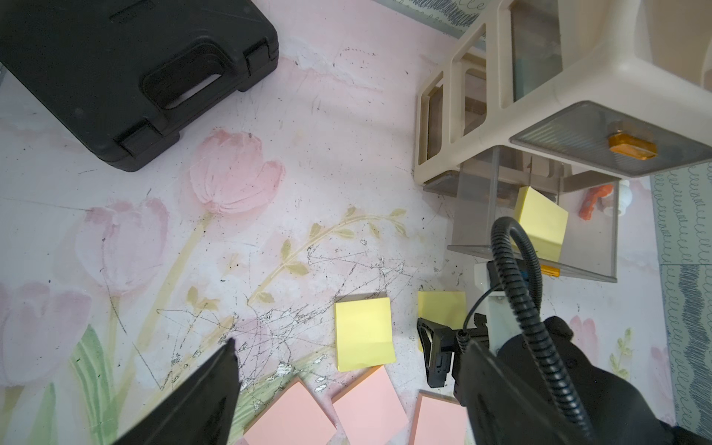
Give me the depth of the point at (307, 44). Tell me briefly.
Depth: 37.9 centimeters.
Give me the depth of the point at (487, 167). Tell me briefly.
Depth: 26.1 centimeters.
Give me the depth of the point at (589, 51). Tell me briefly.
Depth: 16.8 centimeters.
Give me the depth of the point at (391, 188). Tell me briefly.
Depth: 38.2 centimeters.
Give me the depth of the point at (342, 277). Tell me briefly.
Depth: 34.0 centimeters.
